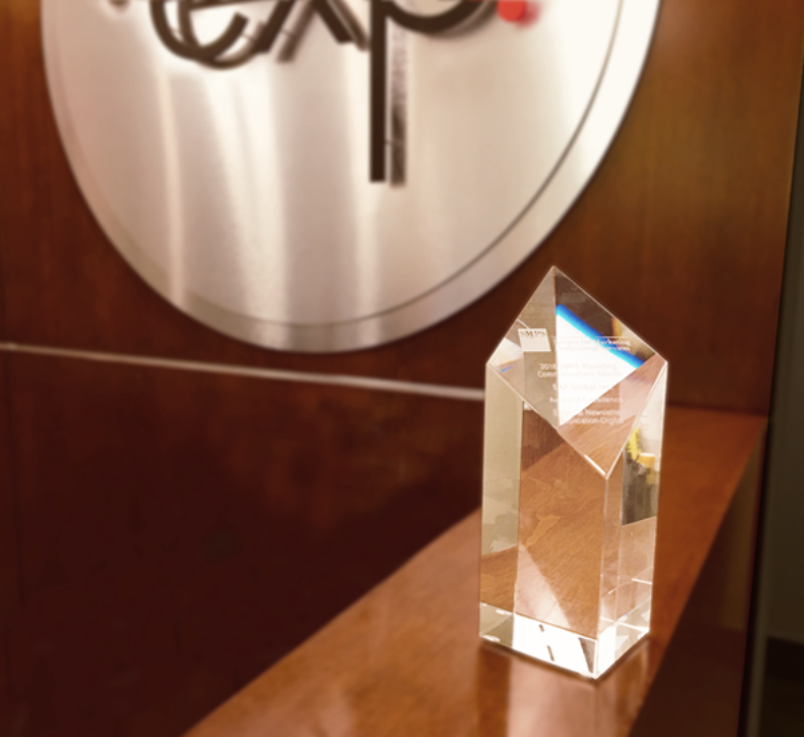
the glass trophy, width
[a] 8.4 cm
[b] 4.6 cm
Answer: a
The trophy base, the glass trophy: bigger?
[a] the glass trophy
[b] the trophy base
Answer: a
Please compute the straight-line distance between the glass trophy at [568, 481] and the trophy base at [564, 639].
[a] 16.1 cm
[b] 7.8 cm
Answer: b
